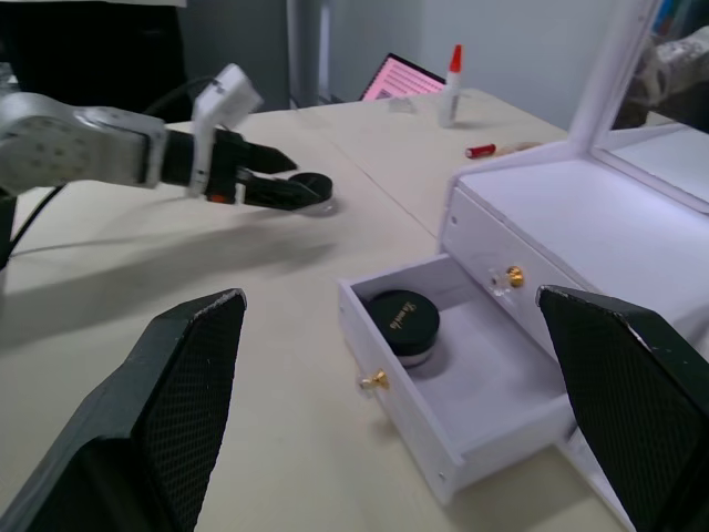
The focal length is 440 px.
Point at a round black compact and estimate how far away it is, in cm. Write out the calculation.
Location: (407, 318)
Edge pixels: (390, 291), (430, 353)
Size in pixels = √((430 - 390)² + (353 - 291)²) = 74 px
True size ≈ 5.3 cm
Distance from the camera = focal length · true size / size in pixels = 440 · 5.3 / 74 = 31.5 cm
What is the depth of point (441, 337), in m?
0.332
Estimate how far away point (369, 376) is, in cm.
30.0
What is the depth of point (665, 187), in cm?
30.1
